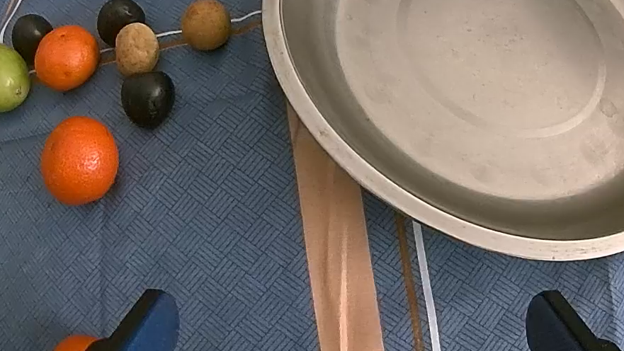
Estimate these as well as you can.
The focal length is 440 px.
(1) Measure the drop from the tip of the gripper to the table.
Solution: 32 mm
